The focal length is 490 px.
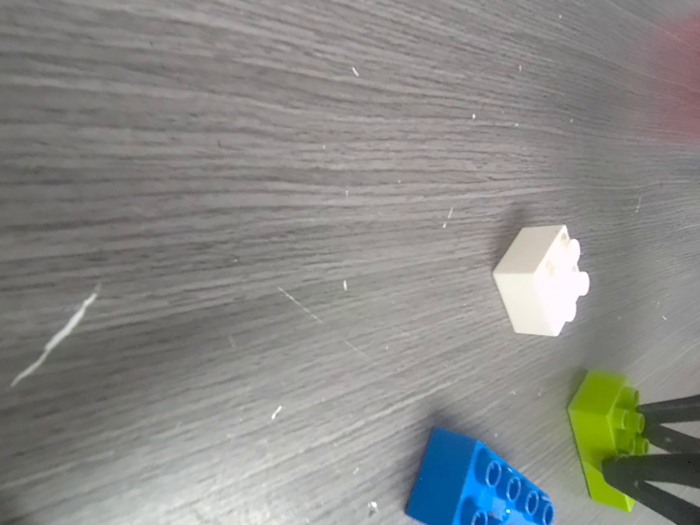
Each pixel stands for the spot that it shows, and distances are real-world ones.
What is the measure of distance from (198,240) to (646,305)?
12.42 inches

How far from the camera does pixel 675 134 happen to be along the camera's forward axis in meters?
0.379

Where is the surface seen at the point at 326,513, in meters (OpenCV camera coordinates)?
(-0.007, 0.071, 0.143)

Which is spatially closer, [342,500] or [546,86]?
[342,500]

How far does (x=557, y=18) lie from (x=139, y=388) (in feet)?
0.803

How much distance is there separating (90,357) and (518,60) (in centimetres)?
20.6

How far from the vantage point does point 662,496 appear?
24.6 centimetres

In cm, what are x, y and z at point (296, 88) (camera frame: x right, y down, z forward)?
(-1.6, -4.5, 13.9)

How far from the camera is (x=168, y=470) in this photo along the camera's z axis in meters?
0.108

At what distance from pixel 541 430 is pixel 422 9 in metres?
0.179

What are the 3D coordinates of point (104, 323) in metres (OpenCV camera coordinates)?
(-0.054, 0.012, 0.100)

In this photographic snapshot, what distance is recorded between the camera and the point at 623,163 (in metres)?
0.310

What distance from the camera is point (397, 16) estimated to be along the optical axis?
17.0 centimetres

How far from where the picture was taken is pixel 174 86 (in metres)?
0.113

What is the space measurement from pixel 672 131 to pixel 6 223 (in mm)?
414

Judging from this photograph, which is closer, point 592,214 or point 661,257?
point 592,214

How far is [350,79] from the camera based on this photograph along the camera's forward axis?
154 mm

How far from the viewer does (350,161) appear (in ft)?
0.503

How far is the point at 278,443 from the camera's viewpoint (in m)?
0.131

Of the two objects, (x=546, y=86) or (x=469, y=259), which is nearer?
(x=469, y=259)

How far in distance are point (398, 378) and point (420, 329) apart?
19mm

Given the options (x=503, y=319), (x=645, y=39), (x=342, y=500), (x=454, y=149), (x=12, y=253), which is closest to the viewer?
(x=12, y=253)

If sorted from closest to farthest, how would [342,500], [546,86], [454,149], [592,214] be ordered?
[342,500], [454,149], [546,86], [592,214]
